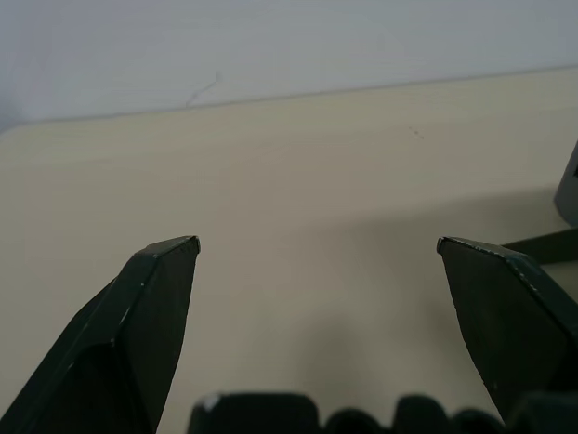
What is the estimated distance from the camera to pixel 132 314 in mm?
62

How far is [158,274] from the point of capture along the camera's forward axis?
73mm

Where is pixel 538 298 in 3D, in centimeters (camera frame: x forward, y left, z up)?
(6.5, -4.5, -1.5)

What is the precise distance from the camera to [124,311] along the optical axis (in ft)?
0.203

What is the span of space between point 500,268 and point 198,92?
46.7 cm

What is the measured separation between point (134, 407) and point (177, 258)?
3.2cm

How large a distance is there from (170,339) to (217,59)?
1.468 feet

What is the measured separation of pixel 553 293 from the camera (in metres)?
0.066

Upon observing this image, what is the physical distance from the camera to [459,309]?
3.55 inches

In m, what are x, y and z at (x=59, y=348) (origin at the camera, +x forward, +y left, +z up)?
(0.058, 0.037, -0.021)

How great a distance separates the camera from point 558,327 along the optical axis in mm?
61

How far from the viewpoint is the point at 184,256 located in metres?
0.089

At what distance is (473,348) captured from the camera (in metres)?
0.083

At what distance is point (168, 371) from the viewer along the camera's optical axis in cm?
7.6

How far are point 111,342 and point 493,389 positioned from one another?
0.075 meters

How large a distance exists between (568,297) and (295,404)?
5.3 cm

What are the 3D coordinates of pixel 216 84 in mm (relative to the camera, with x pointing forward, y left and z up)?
(473, 95, 172)
